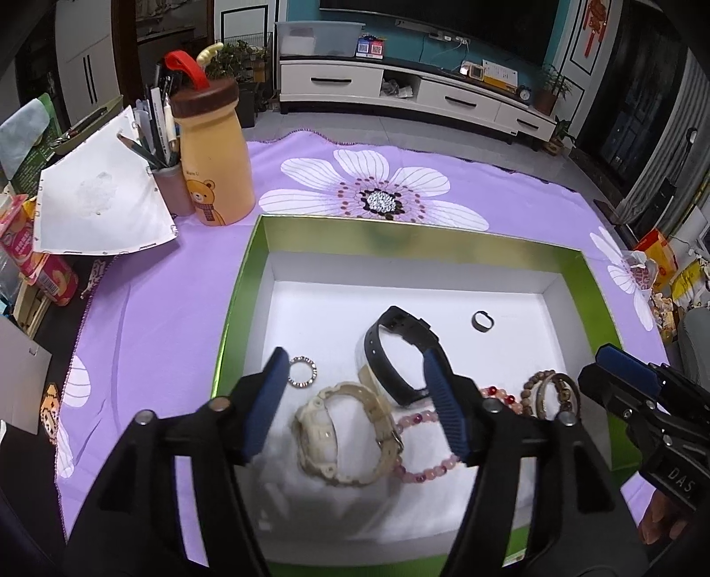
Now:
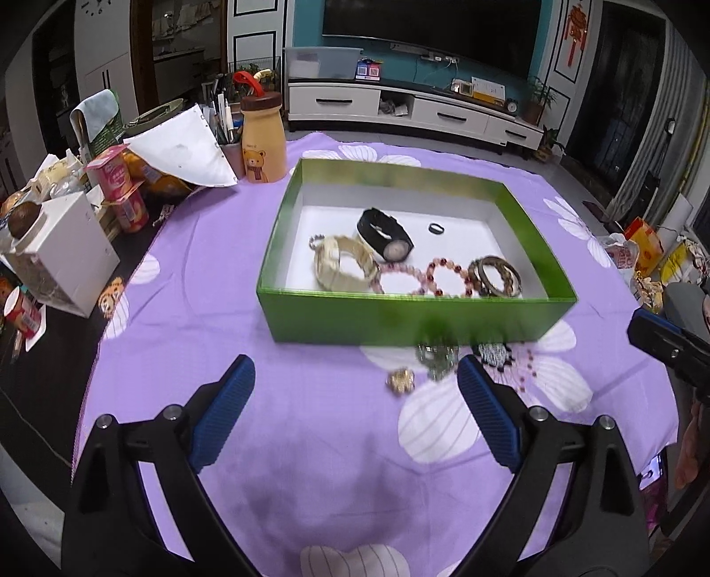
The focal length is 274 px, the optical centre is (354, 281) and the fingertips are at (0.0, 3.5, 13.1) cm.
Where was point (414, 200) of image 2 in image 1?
[449, 271]
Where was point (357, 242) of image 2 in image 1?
[366, 387]
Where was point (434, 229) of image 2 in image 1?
[479, 324]
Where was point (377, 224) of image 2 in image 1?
[397, 332]
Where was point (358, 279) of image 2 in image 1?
[367, 483]
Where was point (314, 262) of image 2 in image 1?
[293, 437]
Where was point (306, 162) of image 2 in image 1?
[272, 221]
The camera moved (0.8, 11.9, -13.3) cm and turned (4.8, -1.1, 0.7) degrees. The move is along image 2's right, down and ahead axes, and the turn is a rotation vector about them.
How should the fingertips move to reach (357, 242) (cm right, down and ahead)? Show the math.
Same point in image 1: (366, 387)
Lens distortion: small
Corrected for the turn = (366, 387) rotated by (-4.8, 1.1, -0.7) degrees = (373, 414)
Parallax in y = 414 - 242 = 172 px
Pixels from centre = 414 - 281 = 133 px
Depth = (focal length * move down - pixels from centre * move ahead) / parallax = (274 * 11.9 - 133 * (-13.3)) / 172 = (3260.6 - (-1768.9)) / 172 = 5029.5 / 172 = 29.2 cm
Right of the camera = (x - centre x) * depth / focal length = (357 - 354) * 29.2 / 274 = 0.3 cm
Down from the camera = (y - centre y) * depth / focal length = (242 - 281) * 29.2 / 274 = -4.2 cm
From the fingertips = (right, down, depth) - fingertips = (0.3, -4.2, 29.2) - (0.0, 3.5, 13.1) = (0.3, -7.7, 16.1) cm
Between the fingers? no
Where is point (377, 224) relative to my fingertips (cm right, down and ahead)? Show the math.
Same point in image 1: (397, 332)
Lens distortion: small
Corrected for the turn = (397, 332) rotated by (-4.8, 1.1, -0.7) degrees = (404, 356)
Parallax in y = 356 - 224 = 132 px
Pixels from centre = 356 - 281 = 75 px
Depth = (focal length * move down - pixels from centre * move ahead) / parallax = (274 * 11.9 - 75 * (-13.3)) / 132 = (3260.6 - (-997.5)) / 132 = 4258.1 / 132 = 32.3 cm
Right of the camera: about 2.7 cm
Down from the camera: about -6.9 cm
From the fingertips = (right, down, depth) - fingertips = (2.7, -6.9, 32.3) - (0.0, 3.5, 13.1) = (2.7, -10.4, 19.2) cm
Between the fingers? no
